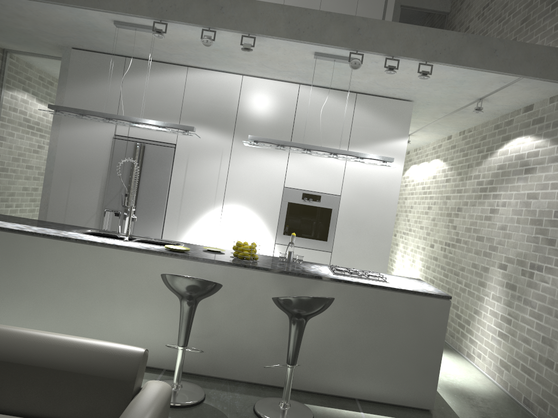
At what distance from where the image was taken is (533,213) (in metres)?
4.84

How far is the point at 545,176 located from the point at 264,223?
3.06 metres

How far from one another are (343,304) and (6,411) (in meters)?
2.52

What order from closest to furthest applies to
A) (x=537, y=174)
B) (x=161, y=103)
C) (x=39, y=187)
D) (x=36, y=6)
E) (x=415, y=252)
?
(x=36, y=6) < (x=537, y=174) < (x=161, y=103) < (x=39, y=187) < (x=415, y=252)

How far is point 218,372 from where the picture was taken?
4.01 m

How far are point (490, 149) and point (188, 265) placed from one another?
13.8 ft

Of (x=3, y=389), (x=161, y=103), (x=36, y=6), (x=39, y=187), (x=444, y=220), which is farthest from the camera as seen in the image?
(x=444, y=220)

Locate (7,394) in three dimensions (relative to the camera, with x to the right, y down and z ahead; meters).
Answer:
(-1.26, 0.87, 2.25)

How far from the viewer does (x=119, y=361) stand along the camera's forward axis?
2.33m

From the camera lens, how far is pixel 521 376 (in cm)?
459

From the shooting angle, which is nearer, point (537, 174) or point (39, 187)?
point (537, 174)

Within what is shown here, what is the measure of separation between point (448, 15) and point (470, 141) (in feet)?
10.8

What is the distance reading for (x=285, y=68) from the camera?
5325mm

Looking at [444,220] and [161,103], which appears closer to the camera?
[161,103]

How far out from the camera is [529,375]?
4.46 metres

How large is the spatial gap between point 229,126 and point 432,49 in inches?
99.8

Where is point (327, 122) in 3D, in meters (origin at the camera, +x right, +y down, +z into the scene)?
(0.59, -1.05, 5.87)

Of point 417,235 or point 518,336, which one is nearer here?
point 518,336

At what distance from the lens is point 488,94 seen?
510 cm

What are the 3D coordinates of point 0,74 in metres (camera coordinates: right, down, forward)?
(-3.75, -1.81, 6.50)

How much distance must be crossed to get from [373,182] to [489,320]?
2039mm

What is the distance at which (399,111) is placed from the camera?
587cm

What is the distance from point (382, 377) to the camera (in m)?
4.01
